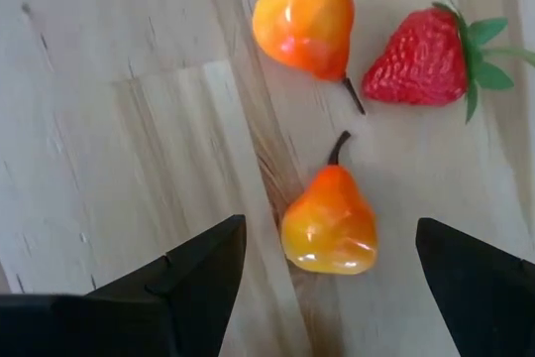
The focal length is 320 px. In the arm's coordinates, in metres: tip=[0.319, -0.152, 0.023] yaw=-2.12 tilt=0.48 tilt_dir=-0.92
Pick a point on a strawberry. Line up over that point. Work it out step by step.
Strawberry: at (431, 67)
Going straight down, the gripper lands at: (333, 237)
Error right in the picture ≈ 0.026 m
Error up in the picture ≈ 0.052 m
Picture right, in the arm's axes = (cos(yaw), sin(yaw)) = (cos(-2.12), sin(-2.12)) = (-0.522, -0.853)
Picture up, in the arm's axes = (-sin(yaw), cos(yaw)) = (0.853, -0.522)
Move = error right · picture right + error up · picture up = 0.026 · (-0.522, -0.853) + 0.052 · (0.853, -0.522) = (0.031, -0.049) m
New position = tip + move = (0.319, -0.152) + (0.031, -0.049) = (0.350, -0.201) m
Length of the move = √(0.031² + (-0.049)²) = 0.058 m
Lined up already (within 0.02 m)? 0.058 ≥ 0.02, so no
